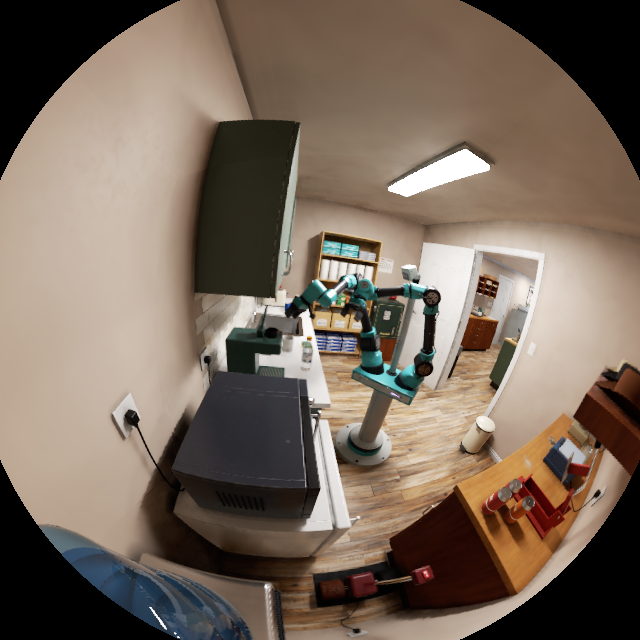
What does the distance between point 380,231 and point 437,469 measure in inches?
131.67

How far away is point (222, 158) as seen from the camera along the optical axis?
0.564 meters

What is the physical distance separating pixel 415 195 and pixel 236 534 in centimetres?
291.8

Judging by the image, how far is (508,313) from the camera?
15.750ft

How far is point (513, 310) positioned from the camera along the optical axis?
465.3cm

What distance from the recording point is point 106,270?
0.255 meters

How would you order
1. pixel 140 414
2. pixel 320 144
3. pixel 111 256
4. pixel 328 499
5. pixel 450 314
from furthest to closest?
pixel 450 314, pixel 320 144, pixel 328 499, pixel 140 414, pixel 111 256

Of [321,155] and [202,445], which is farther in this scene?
[321,155]

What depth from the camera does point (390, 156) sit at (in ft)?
3.870

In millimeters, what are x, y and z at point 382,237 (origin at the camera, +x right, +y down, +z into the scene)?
(1032, -1363, 3192)

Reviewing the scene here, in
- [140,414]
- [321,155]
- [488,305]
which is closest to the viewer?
[140,414]

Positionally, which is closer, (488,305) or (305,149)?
(305,149)

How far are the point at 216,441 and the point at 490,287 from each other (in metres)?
6.012

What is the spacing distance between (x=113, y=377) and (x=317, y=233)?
124.74 inches

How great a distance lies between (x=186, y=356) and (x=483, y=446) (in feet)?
9.270

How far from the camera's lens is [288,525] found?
422mm

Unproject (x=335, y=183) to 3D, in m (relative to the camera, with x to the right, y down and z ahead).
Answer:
(0.178, -1.565, 2.061)

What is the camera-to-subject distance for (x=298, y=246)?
3103 millimetres

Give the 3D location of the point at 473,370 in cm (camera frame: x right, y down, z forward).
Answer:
(306.0, 100.7, 333.7)

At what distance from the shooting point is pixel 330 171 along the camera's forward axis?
1711mm

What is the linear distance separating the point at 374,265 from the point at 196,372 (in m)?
2.860

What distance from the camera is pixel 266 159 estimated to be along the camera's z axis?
1.944ft
